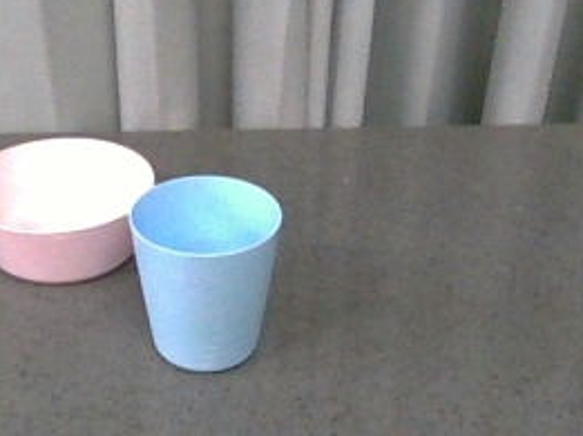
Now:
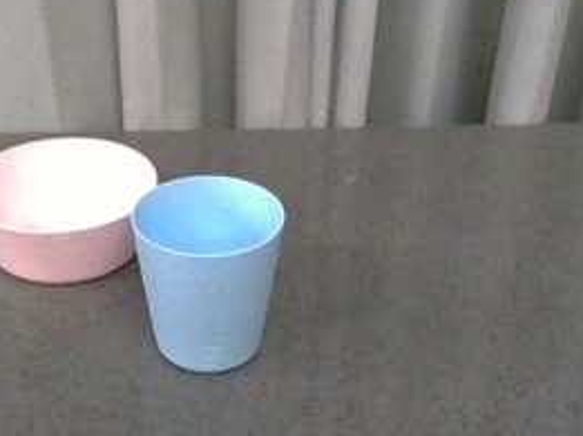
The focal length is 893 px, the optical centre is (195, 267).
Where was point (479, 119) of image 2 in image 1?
[475, 119]
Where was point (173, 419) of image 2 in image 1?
[170, 418]
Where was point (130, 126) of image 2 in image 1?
[128, 126]
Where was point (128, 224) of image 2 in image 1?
[125, 224]
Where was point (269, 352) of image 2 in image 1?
[266, 351]
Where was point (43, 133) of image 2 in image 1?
[41, 133]
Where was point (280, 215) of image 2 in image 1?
[277, 215]
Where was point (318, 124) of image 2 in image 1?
[315, 124]
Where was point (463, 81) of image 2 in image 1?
[460, 81]
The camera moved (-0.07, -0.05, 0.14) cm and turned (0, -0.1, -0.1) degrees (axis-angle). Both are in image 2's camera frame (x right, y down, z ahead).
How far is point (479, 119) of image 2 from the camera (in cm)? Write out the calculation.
In image 1: (475, 119)
Lens distortion: small
Without the rotation = (475, 119) rotated by (0, 0.1, 0.1) degrees = (477, 119)
Parallax in x = 477 − 479 = -2 px, too small to triangulate
Depth by eye ≈ 75.2 cm
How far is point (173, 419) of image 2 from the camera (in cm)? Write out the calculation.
In image 1: (170, 418)
Lens distortion: small
Without the rotation = (170, 418) rotated by (0, 0.1, 0.1) degrees = (171, 418)
Parallax in x = 171 − 173 = -2 px, too small to triangulate
Depth by eye ≈ 43.9 cm
